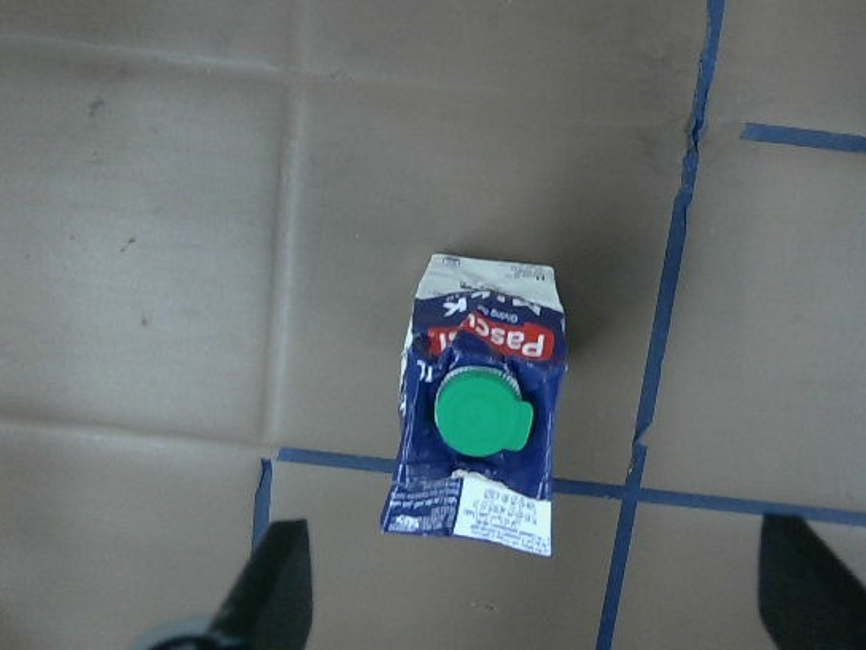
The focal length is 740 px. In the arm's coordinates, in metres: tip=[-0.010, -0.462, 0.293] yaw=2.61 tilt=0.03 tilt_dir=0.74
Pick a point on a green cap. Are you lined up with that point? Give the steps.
Green cap: at (481, 411)
Where the gripper would land: (514, 394)
Error right in the image ≈ -0.012 m
Error up in the image ≈ -0.006 m
Image right, in the arm's axes = (cos(yaw), sin(yaw)) = (cos(2.61), sin(2.61)) = (-0.862, 0.507)
Image up, in the arm's axes = (-sin(yaw), cos(yaw)) = (-0.507, -0.862)
Move = error right × image right + error up × image up = -0.012 × (-0.862, 0.507) + (-0.006) × (-0.507, -0.862) = (0.013, -0.001) m
Target = tip + move = (-0.010, -0.462) + (0.013, -0.001) = (0.003, -0.463) m
Length of the move = √(0.013² + (-0.001)²) = 0.013 m
Lined up (within 0.02 m)? 0.013 < 0.02, so yes
